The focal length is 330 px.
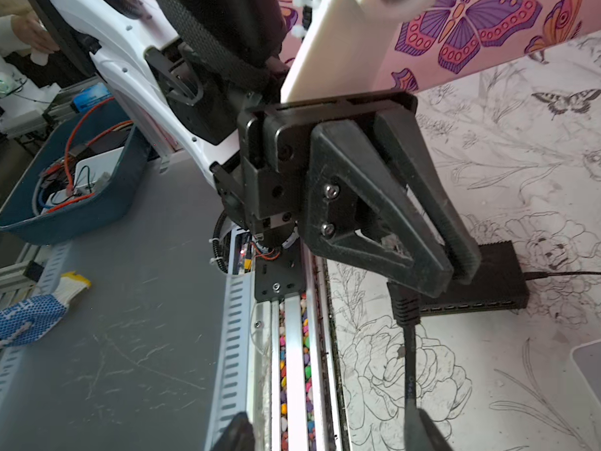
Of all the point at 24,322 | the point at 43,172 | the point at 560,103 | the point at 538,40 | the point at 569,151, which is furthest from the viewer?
the point at 43,172

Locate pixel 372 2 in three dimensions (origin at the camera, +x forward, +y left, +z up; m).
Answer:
(0.125, -0.027, 0.077)

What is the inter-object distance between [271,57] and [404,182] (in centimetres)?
11.5

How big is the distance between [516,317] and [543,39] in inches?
22.41

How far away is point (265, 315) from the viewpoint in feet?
1.433

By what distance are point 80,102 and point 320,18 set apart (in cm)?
90.8

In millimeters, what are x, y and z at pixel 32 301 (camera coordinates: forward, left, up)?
(532, 399, -109)

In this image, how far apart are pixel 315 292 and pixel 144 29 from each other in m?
0.312

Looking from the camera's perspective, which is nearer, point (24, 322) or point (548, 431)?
point (548, 431)

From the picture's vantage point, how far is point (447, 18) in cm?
59.4

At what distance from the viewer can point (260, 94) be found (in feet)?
0.699

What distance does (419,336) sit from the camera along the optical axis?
0.357 metres

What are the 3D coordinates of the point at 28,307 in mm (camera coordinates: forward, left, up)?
(526, 400, -116)

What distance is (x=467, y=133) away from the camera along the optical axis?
1.665 ft

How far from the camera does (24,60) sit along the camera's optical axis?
1112mm

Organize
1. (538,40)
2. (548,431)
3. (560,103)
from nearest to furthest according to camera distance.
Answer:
(548,431), (560,103), (538,40)

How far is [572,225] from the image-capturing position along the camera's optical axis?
0.370 metres

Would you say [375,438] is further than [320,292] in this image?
No

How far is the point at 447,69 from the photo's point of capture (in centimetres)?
66.0

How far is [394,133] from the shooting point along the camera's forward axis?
0.492 feet

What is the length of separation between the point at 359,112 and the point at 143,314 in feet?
1.528

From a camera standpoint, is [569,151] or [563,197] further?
[569,151]

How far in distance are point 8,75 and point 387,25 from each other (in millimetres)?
1298
